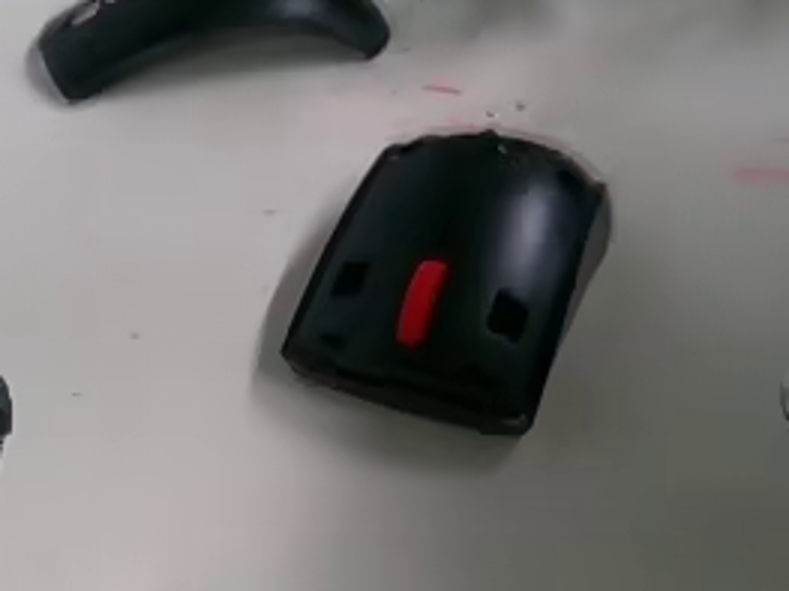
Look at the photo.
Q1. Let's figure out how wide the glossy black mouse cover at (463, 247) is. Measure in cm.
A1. About 5.7 centimeters, judging by the image.

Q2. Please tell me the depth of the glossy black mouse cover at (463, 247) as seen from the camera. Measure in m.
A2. Maybe 0.262 meters.

